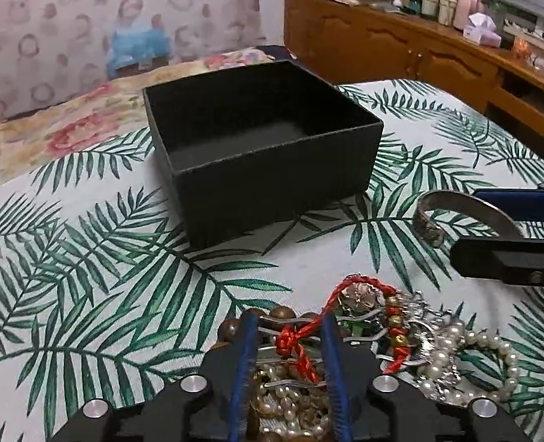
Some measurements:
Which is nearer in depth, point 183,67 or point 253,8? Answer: Point 183,67 is closest.
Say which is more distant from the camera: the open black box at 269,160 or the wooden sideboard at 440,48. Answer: the wooden sideboard
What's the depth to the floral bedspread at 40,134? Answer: About 92.2 centimeters.
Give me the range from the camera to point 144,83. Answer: Roughly 112.4 centimeters from the viewpoint.
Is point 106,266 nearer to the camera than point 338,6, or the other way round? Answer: It looks like point 106,266 is nearer.
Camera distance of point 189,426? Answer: Maybe 6.2 centimeters.
